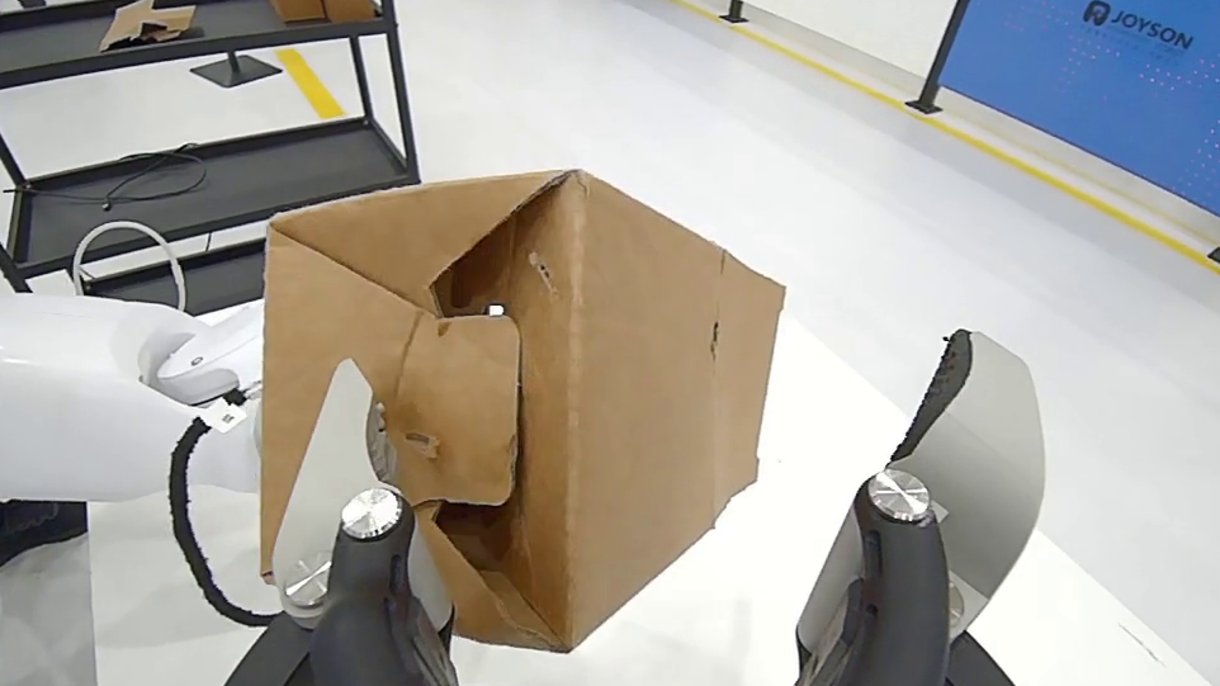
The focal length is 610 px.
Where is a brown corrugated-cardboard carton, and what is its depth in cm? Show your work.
Pixel: (576, 441)
Opposite edges: (515, 643), (526, 177)
Size in pixels = sqrt((526 - 515)^2 + (643 - 177)^2) = 466 px
True size: about 10.0 cm
Distance = focal length * true size / size in pixels = 610 * 10.0 / 466 = 13.1 cm
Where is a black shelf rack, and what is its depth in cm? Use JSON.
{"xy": [239, 181], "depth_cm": 130.5}
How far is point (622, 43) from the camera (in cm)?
299.8
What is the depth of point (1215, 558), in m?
1.177
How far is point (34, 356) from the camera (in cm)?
28.0
